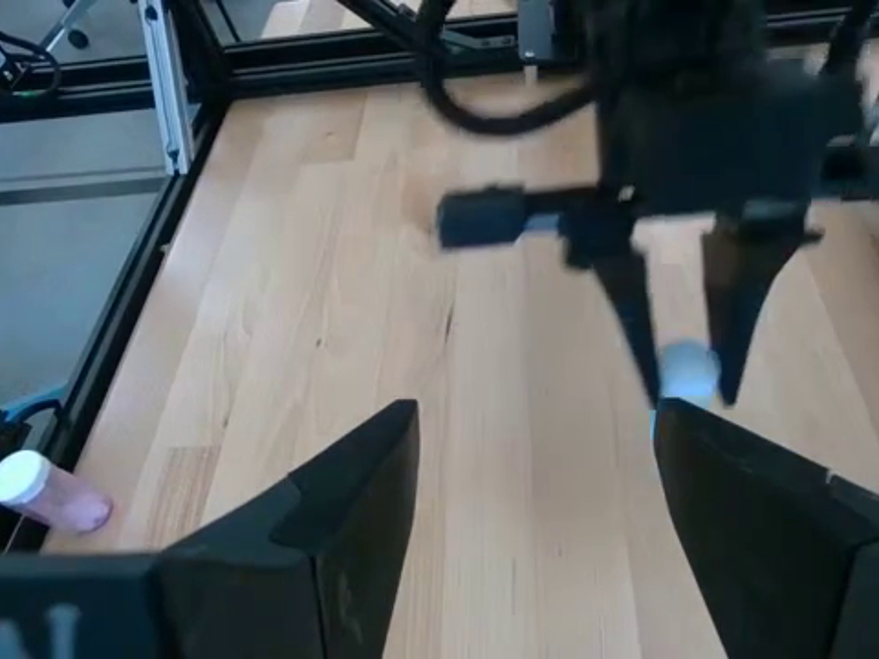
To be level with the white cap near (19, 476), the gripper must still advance 15.2cm.
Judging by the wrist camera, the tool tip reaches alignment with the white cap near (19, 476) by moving down.
